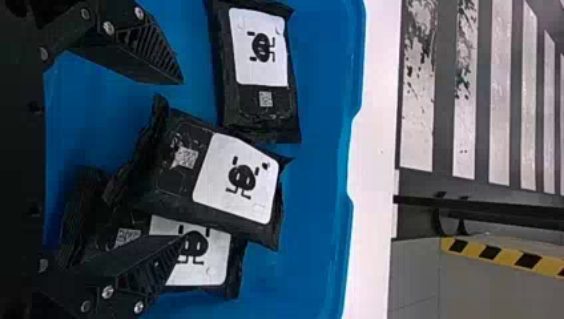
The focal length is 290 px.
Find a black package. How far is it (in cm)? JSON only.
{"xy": [198, 178], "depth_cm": 20.7}
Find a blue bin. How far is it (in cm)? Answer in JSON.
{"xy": [99, 103], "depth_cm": 20.8}
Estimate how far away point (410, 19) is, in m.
1.906
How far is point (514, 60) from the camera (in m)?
3.103
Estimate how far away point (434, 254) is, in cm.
201.6
